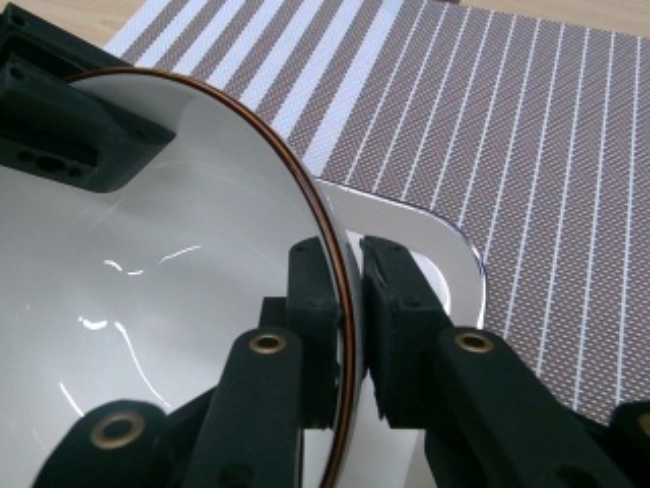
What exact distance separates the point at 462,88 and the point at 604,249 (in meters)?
0.101

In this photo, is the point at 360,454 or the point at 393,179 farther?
the point at 393,179

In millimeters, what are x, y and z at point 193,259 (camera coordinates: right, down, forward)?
(-39, 4, 128)

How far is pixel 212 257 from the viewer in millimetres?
127

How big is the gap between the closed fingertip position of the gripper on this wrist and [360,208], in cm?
6.4

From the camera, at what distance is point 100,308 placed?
13.3cm

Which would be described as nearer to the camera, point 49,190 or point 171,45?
point 49,190

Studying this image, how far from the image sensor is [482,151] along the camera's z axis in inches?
8.05

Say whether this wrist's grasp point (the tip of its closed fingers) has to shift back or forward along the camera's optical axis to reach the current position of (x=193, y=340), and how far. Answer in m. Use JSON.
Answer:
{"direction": "forward", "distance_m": 0.022}

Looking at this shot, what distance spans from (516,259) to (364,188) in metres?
0.068

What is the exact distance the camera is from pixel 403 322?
7.1cm

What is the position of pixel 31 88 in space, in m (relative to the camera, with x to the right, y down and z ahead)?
(-0.059, -0.032, 0.086)

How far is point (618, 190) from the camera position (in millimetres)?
193

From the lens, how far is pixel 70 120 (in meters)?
0.084

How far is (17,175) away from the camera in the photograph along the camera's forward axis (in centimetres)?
9.7

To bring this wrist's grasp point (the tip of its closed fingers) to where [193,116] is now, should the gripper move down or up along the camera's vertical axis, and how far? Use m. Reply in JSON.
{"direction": "up", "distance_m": 0.033}

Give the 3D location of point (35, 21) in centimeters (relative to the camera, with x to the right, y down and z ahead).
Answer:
(-6.6, -5.1, 9.7)

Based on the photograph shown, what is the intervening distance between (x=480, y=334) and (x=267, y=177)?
5.7cm

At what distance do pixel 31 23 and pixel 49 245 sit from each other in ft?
0.178

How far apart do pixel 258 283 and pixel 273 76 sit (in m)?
0.145

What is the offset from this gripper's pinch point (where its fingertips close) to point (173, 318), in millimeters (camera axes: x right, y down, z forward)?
(-51, 17, 22)

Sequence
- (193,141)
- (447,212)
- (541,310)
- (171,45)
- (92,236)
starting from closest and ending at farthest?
(193,141)
(92,236)
(541,310)
(447,212)
(171,45)

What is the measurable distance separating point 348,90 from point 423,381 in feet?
0.600

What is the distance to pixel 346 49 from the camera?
0.241m

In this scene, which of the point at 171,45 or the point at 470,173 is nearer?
the point at 470,173

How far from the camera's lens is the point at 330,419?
0.072 meters

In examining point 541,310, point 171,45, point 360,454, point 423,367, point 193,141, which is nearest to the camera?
point 423,367
